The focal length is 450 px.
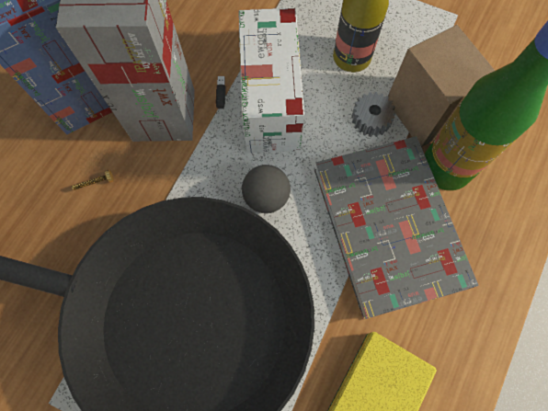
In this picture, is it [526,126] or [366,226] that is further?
[366,226]

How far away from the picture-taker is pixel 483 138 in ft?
1.299

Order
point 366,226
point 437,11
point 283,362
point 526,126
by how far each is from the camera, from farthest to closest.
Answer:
point 437,11 > point 366,226 > point 283,362 > point 526,126

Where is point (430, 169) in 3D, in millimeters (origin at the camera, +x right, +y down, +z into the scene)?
(173, -40, 496)

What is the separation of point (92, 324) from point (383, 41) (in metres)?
0.474

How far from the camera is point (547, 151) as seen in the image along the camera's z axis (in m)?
0.524

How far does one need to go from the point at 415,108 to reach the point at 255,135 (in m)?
0.178

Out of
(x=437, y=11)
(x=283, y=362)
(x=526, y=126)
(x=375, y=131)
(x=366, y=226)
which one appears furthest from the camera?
(x=437, y=11)

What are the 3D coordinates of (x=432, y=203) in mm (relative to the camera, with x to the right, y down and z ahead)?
(170, -2, 479)

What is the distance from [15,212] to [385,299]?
1.358 ft

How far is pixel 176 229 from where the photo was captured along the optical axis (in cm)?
48.3

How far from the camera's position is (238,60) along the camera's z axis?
1.862ft

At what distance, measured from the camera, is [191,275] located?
47.5 centimetres

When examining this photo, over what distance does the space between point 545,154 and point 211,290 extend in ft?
1.359

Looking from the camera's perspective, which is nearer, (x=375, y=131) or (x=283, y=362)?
(x=283, y=362)

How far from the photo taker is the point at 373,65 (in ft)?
1.841

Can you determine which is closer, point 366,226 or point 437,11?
point 366,226

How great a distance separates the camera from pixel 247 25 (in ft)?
1.582

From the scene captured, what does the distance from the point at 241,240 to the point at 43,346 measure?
22.7cm

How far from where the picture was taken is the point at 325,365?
45.0cm

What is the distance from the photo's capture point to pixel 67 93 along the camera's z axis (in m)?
0.480

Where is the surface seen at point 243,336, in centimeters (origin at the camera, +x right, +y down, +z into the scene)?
(-3.1, 13.2, 45.4)

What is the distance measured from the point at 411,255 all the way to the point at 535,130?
23.2 centimetres
